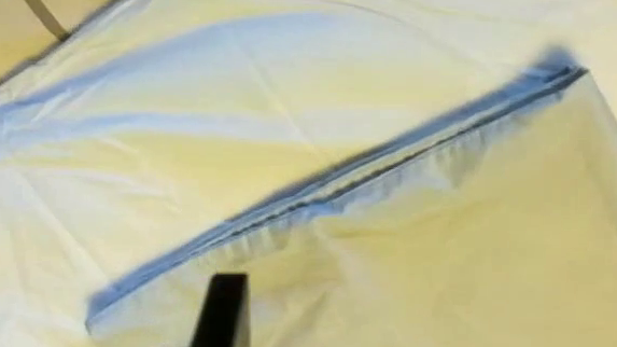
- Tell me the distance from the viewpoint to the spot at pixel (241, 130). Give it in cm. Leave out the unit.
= 51.8
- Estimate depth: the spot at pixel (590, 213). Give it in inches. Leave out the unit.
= 19.9
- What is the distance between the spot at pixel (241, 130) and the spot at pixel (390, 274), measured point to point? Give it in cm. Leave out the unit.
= 13.4
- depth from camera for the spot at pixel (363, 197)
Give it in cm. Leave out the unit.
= 49.1
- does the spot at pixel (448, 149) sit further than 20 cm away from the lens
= yes
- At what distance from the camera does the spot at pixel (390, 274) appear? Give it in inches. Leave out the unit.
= 20.0
